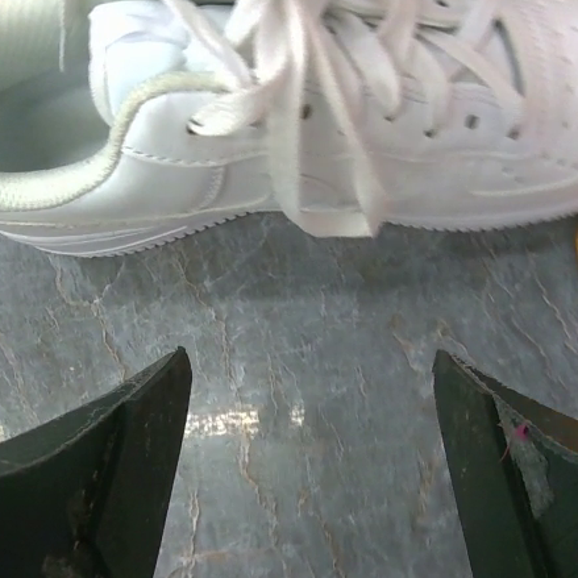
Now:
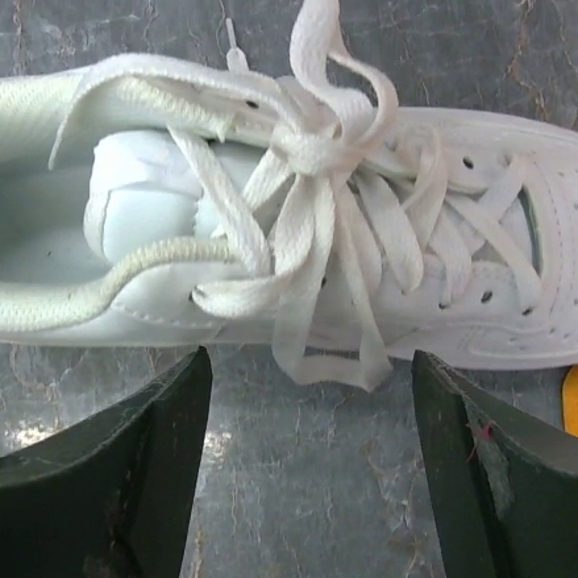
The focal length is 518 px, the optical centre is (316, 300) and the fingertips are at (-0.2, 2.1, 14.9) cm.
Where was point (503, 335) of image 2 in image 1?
[496, 164]
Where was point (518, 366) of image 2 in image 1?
[525, 216]
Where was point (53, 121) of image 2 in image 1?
[55, 16]
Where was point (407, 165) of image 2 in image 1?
[376, 2]
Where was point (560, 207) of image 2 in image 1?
[539, 34]
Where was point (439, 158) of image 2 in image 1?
out of view
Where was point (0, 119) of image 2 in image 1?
[9, 20]
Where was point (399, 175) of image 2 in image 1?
[370, 12]
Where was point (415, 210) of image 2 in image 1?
[388, 39]
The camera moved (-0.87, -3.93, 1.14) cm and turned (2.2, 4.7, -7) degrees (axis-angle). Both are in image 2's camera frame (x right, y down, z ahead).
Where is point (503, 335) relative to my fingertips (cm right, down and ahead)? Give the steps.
Same point in image 1: (496, 164)
Lens distortion: small
With the camera's turn undone = (496, 164) rotated by (-2.2, -4.7, 7) degrees = (462, 208)
Shift in y = 208 - 335 = -127 px
Pixels from centre = 208 - 300 = -92 px
Depth = (focal length * move down - pixels from centre * move ahead) / shift = (518 * (-3.93) - (-92) * 1.14) / (-127) = (-2035.74 - (-104.88)) / (-127) = -1930.86 / (-127) = 15.2 cm
Right of the camera = (x - centre x) * depth / focal length = (503 - 316) * 15.2 / 518 = 5.5 cm
Down from the camera = (y - centre y) * depth / focal length = (335 - 300) * 15.2 / 518 = 1.0 cm
Offset = (right, down, depth) - fingertips = (5.5, 1.0, 15.2) - (-0.2, 2.1, 14.9) = (5.7, -1.1, 0.3) cm
Between the fingers? no
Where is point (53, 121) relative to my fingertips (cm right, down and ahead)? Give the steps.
Same point in image 1: (55, 16)
Lens distortion: small
With the camera's turn undone = (55, 16) rotated by (-2.2, -4.7, 7) degrees = (43, -3)
Shift in y = -3 - 121 = -124 px
Pixels from centre = -3 - 300 = -303 px
Depth = (focal length * move down - pixels from centre * move ahead) / shift = (518 * (-3.93) - (-303) * 1.14) / (-124) = (-2035.74 - (-345.42)) / (-124) = -1690.32 / (-124) = 13.6 cm
Right of the camera: about -7.0 cm
Down from the camera: about -4.8 cm
Offset = (right, down, depth) - fingertips = (-7.0, -4.8, 13.6) - (-0.2, 2.1, 14.9) = (-6.8, -6.9, -1.3) cm
Between the fingers? no
